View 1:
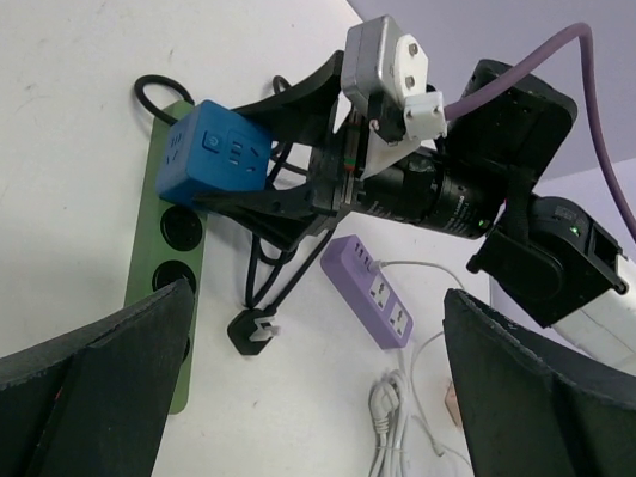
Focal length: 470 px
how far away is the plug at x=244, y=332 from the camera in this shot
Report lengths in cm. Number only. 41.5
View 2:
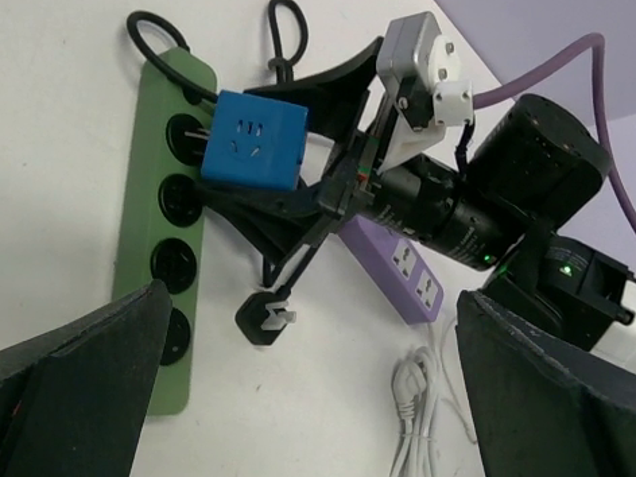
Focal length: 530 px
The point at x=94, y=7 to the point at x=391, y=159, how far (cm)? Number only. 23.8
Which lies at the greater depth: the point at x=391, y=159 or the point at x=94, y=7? point at x=94, y=7
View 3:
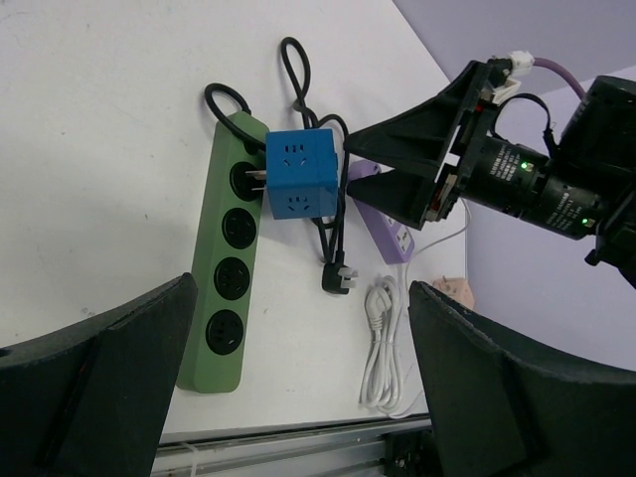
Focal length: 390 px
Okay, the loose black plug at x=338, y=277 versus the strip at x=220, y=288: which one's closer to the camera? strip
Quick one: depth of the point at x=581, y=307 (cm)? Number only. 74.5
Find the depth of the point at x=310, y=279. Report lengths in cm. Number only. 45.1
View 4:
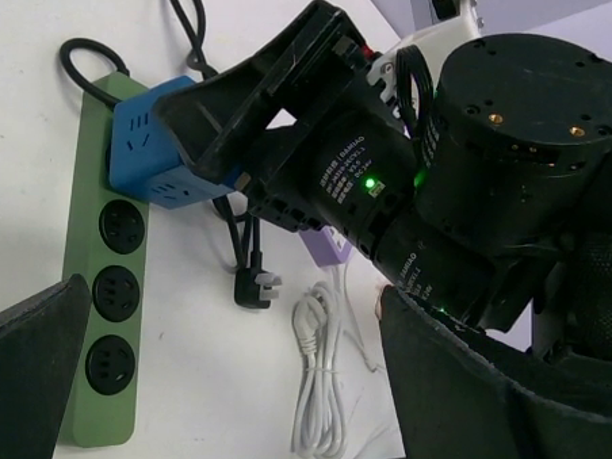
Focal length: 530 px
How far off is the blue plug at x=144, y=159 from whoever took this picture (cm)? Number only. 32.4
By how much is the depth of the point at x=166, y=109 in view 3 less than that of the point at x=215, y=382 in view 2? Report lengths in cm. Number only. 5.5
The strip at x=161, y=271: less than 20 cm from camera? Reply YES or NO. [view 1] NO
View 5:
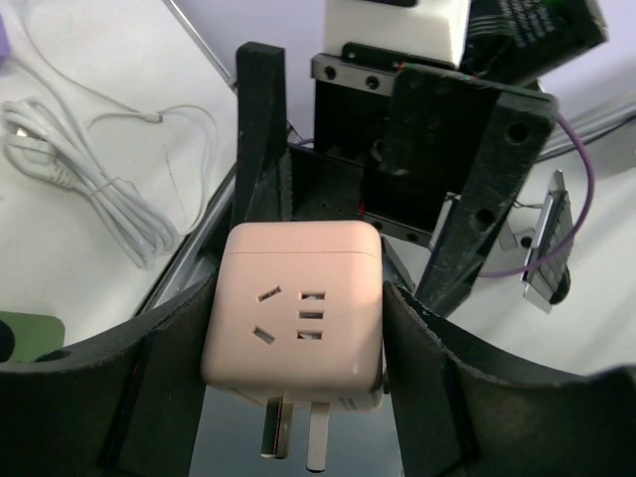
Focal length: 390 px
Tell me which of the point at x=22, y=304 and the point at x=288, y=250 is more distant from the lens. point at x=22, y=304
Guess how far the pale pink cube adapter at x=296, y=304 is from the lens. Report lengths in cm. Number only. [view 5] 12.1
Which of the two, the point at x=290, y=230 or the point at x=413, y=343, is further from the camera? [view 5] point at x=290, y=230
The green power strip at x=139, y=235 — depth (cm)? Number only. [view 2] 33.8
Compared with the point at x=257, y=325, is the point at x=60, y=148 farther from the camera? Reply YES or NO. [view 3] NO
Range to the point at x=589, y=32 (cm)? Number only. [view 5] 17.7
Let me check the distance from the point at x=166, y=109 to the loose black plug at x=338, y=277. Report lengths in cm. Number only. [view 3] 25.6
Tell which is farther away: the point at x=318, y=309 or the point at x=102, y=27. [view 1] point at x=318, y=309
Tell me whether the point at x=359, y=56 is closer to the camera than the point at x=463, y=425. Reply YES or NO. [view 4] NO
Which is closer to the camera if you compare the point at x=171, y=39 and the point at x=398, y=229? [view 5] point at x=398, y=229
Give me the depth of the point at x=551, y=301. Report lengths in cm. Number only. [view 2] 32.4
